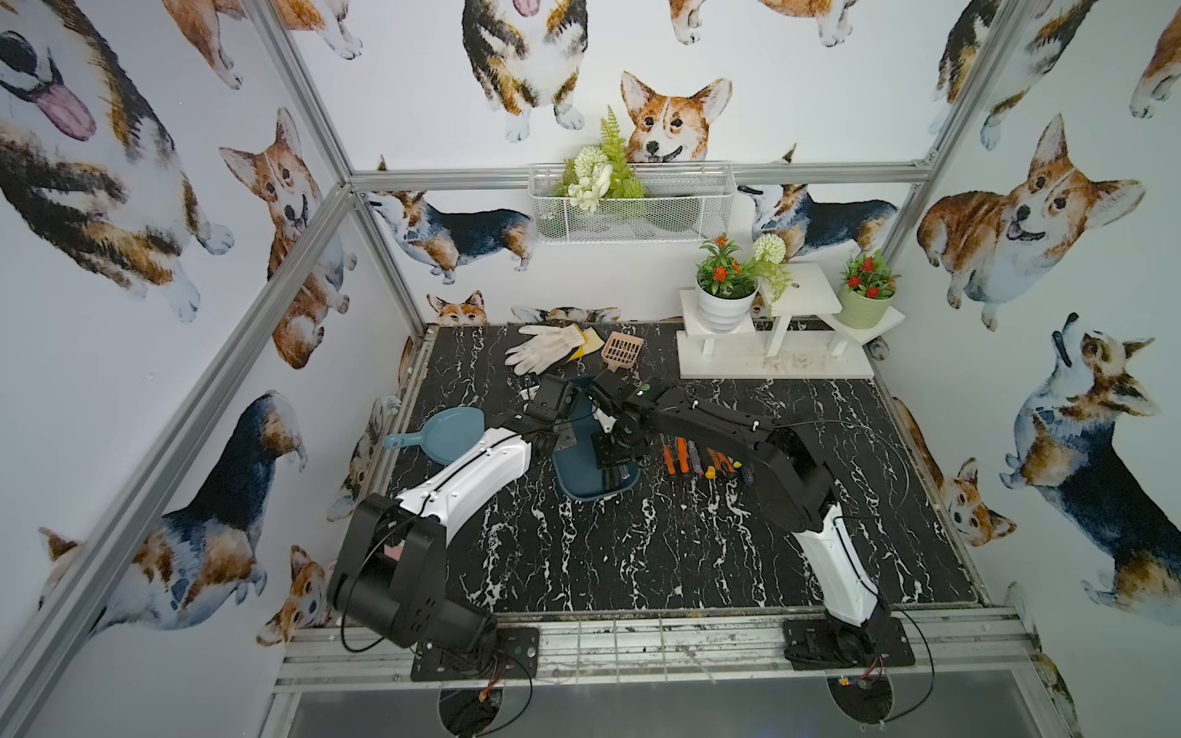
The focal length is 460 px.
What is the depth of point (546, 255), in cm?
111.3
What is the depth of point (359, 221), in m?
0.981
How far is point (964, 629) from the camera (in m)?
0.779
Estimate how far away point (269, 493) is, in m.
0.724
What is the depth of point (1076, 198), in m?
0.682
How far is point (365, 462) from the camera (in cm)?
101.3
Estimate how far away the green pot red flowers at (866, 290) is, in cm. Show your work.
Opposite edges: (856, 327), (875, 252)
Real size ≈ 16.5 cm
Apparent size = √((875 - 856)² + (327 - 252)²) = 77 px
Distance from the camera = focal length × real size / apparent size = 460 × 16.5 / 77 = 98.6 cm
